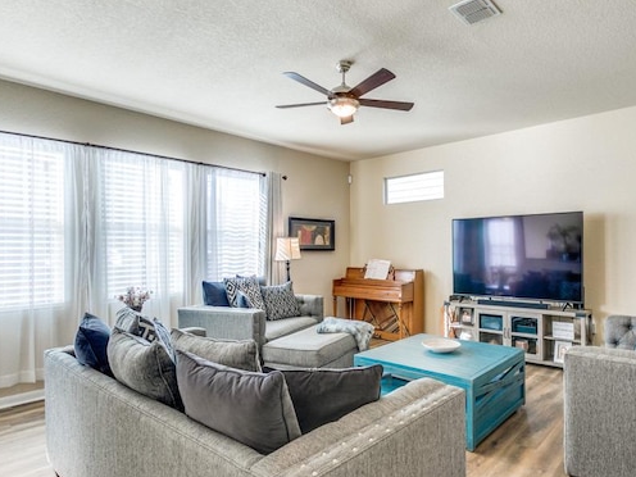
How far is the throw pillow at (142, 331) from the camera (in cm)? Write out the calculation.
Edges: (116, 315), (174, 348)
Real size ~ 30.2 cm
Apparent size = sqrt((174 - 116)**2 + (348 - 315)**2) = 67 px
Focal length ~ 410 px
Depth = focal length * real size / apparent size = 410 * 30.2 / 67 = 184.8 cm
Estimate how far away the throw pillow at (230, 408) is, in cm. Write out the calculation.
Edges: (178, 391), (297, 418)
Real size ~ 32.9 cm
Apparent size = sqrt((297 - 178)**2 + (418 - 391)**2) = 122 px
Depth = focal length * real size / apparent size = 410 * 32.9 / 122 = 110.6 cm
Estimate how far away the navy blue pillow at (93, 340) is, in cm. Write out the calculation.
Edges: (91, 313), (93, 369)
Real size ~ 24.3 cm
Apparent size = sqrt((93 - 91)**2 + (369 - 313)**2) = 56 px
Depth = focal length * real size / apparent size = 410 * 24.3 / 56 = 177.9 cm
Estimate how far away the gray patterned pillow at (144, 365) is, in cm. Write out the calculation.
Edges: (113, 329), (182, 410)
Real size ~ 37.2 cm
Apparent size = sqrt((182 - 113)**2 + (410 - 329)**2) = 106 px
Depth = focal length * real size / apparent size = 410 * 37.2 / 106 = 143.9 cm
